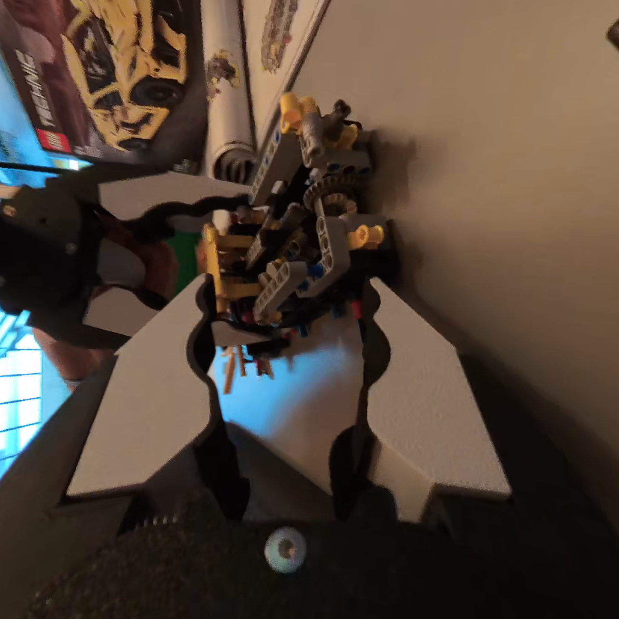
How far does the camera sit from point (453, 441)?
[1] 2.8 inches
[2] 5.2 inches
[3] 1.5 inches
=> [1] 2.8 inches
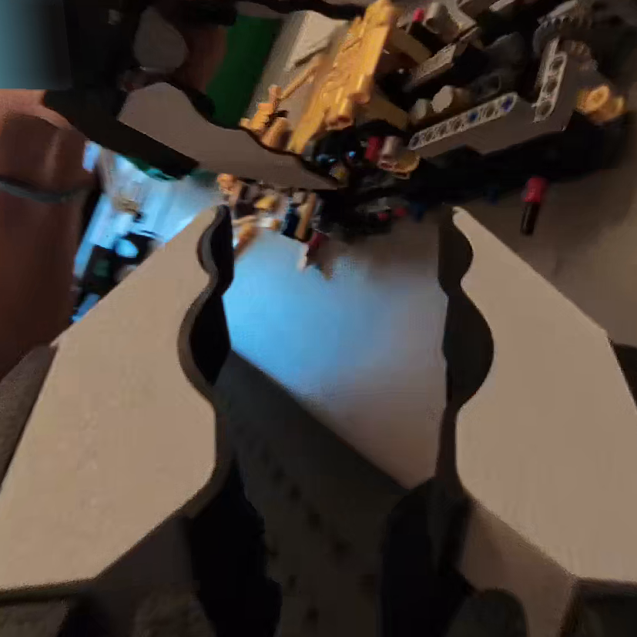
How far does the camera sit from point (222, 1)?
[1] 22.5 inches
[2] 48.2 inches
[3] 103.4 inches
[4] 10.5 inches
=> [4] 10.5 inches
